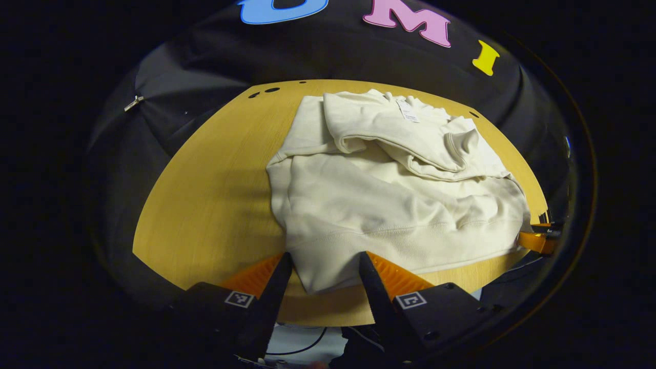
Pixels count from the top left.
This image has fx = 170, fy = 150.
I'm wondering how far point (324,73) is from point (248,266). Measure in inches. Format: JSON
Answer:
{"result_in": 26.1}
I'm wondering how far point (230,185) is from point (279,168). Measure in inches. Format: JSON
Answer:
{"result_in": 2.8}
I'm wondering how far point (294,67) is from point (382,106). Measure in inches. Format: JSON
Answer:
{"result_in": 15.2}
